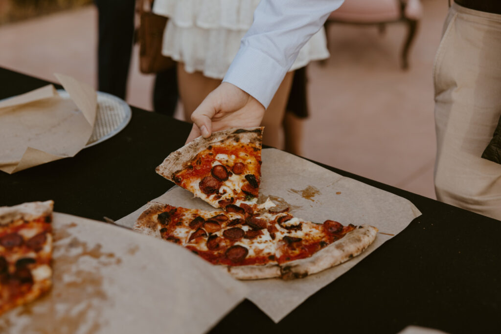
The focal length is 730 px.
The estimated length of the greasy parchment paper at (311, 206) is 0.387 m.
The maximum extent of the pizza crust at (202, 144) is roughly 0.156 m.
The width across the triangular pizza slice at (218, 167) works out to 0.139 m.
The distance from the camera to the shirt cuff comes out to 1.054 m.
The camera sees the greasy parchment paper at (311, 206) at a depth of 0.950 m.
